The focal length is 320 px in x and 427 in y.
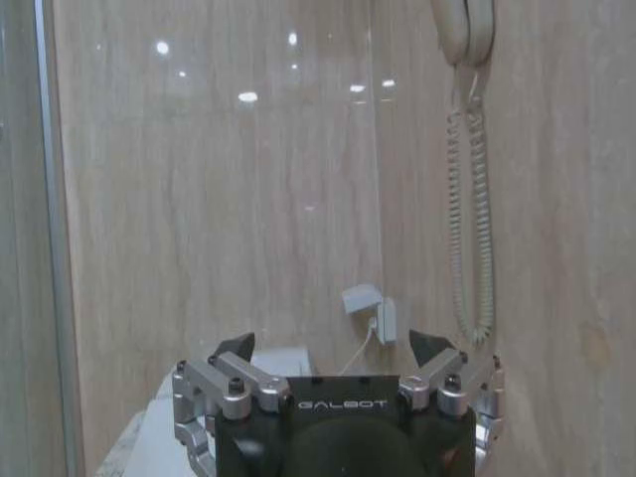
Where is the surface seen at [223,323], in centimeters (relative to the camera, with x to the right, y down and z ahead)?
(-32.5, 19.9, 108.8)

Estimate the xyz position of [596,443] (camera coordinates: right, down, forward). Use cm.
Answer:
(25.0, 13.4, 28.4)

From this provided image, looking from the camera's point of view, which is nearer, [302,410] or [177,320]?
[302,410]

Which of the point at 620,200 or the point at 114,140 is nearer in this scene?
the point at 620,200

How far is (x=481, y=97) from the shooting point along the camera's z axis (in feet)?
1.427

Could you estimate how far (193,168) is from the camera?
1.059 m

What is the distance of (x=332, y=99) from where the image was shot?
1.063 metres

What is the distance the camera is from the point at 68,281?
1.065 metres

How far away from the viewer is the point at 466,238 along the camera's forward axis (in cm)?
44.4

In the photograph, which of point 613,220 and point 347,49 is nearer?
point 613,220

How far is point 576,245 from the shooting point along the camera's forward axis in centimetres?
29.6

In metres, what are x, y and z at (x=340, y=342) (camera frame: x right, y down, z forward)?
(0.073, 0.250, 1.100)

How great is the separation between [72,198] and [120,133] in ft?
0.751

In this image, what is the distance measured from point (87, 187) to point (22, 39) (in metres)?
0.402

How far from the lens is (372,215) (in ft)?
3.556

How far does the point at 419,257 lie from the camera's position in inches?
27.96

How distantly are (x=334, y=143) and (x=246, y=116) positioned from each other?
29.6 cm

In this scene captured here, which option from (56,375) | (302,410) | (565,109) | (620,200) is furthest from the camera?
(56,375)

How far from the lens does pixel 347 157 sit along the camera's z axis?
3.523 feet

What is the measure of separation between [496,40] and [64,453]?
143.7 centimetres

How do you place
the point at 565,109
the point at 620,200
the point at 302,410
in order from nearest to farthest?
the point at 302,410 → the point at 620,200 → the point at 565,109

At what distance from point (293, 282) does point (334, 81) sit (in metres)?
0.520

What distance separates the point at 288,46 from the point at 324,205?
0.412m
